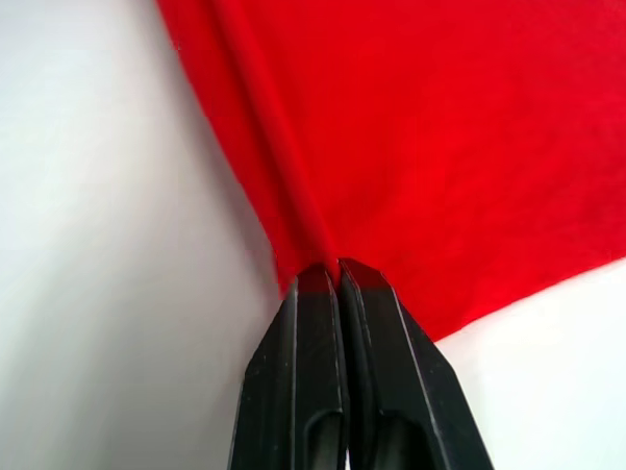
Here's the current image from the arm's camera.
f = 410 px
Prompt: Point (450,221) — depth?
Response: About 0.120 meters.

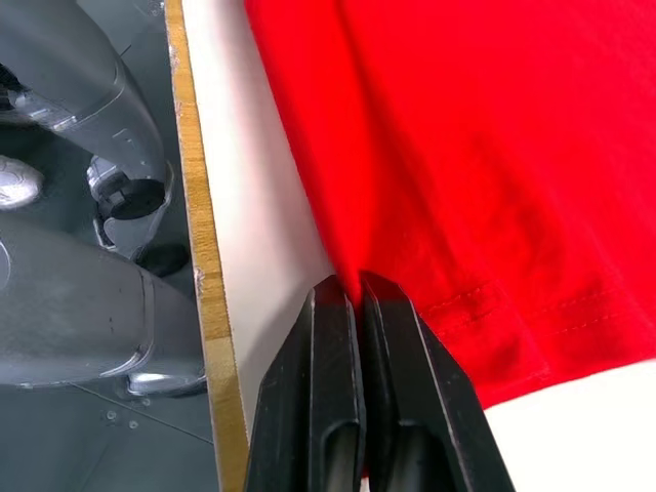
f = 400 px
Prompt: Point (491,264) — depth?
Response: About 0.102 meters.

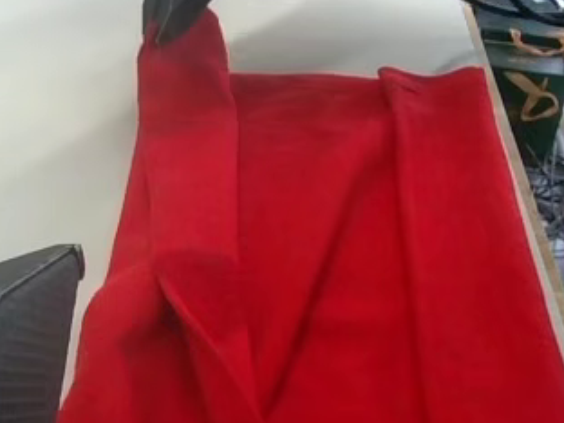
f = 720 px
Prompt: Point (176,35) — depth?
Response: About 0.343 meters.

